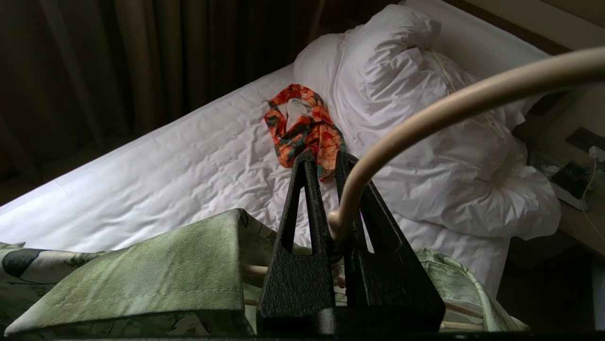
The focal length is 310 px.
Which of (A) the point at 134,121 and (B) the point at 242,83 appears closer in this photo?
(A) the point at 134,121

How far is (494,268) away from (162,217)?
40.35 inches

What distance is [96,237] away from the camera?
2.442 ft

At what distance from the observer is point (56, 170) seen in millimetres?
1590

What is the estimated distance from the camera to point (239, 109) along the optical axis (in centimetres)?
117.8

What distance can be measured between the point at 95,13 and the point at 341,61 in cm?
114.0

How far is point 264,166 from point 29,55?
1.20 meters

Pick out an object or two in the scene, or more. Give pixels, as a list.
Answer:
- hanger (454,107)

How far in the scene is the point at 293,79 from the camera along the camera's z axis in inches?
53.44

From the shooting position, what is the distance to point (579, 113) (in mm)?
1387

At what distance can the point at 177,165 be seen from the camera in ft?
3.10

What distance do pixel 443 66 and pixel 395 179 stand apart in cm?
42.3

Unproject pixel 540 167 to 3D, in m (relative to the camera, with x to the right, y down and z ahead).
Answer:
(1.132, -0.017, 1.442)

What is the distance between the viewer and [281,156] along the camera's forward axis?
1.04 meters

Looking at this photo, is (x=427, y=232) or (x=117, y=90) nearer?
(x=427, y=232)

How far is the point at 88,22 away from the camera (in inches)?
54.49

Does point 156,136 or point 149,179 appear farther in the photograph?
point 156,136

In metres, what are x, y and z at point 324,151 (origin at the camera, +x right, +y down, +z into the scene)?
(0.067, -0.064, 1.013)
